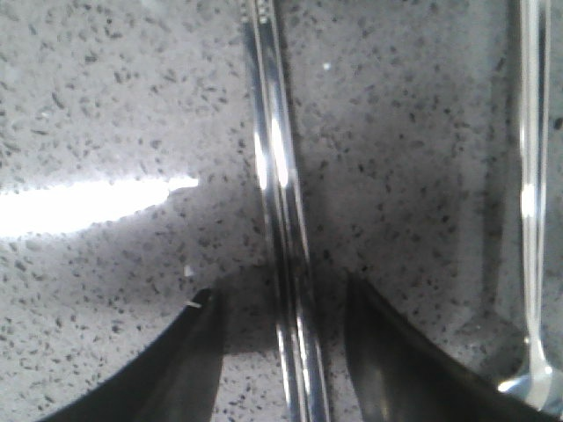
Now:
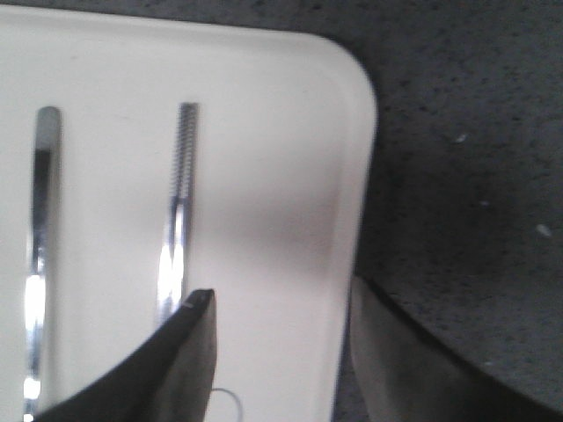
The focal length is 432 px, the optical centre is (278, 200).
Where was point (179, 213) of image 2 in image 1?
out of view
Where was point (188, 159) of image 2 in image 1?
out of view
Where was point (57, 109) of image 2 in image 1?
out of view
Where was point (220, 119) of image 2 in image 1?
out of view
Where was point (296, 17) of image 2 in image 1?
out of view
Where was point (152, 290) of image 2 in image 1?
out of view
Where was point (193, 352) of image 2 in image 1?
on the gripper
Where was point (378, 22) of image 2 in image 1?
out of view
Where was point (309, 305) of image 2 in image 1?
out of view
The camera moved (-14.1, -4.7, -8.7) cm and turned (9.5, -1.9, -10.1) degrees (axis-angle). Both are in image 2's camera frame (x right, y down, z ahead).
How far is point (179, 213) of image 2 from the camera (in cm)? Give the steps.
Same point in image 1: out of view, so can't triangulate
Estimated depth ≈ 19.2 cm
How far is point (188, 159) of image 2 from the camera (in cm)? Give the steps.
Same point in image 1: out of view, so can't triangulate
Estimated depth ≈ 18.9 cm
